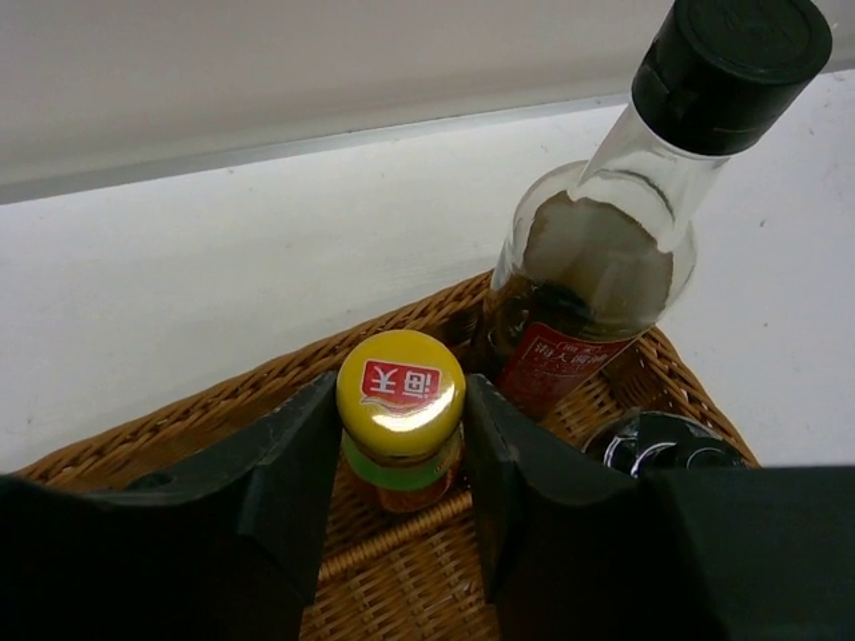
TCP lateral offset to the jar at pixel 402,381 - Right by 0.1cm.
